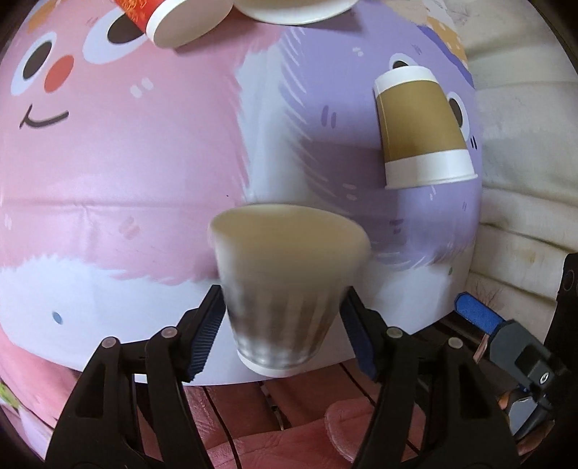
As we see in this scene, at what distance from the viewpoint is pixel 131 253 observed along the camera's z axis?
0.444 ft

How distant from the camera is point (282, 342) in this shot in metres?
0.094

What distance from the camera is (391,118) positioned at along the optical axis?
136mm

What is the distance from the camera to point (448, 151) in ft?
0.361

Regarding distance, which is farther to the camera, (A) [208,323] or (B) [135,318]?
(B) [135,318]

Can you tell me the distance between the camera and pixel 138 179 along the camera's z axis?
128 mm

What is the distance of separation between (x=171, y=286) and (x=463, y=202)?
0.380 meters

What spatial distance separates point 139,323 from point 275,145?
18.0 cm

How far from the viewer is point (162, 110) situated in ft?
0.402

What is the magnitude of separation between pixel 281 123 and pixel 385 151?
0.084m

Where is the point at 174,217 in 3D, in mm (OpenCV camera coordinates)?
(-76, -9, 142)

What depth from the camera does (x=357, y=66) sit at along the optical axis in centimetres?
15.9

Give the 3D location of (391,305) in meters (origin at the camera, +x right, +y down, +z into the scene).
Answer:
(0.127, 0.089, 0.232)

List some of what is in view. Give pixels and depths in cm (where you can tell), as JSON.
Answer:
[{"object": "striped cup", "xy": [278, 299]}, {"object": "bench", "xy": [108, 180], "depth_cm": 12.0}, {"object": "brown cup", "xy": [422, 130], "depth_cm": 11.8}]

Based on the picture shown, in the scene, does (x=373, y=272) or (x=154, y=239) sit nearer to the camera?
(x=154, y=239)

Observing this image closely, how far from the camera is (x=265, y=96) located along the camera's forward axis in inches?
5.65

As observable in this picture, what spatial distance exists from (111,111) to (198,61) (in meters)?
0.076

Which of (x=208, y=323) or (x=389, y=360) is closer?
(x=389, y=360)
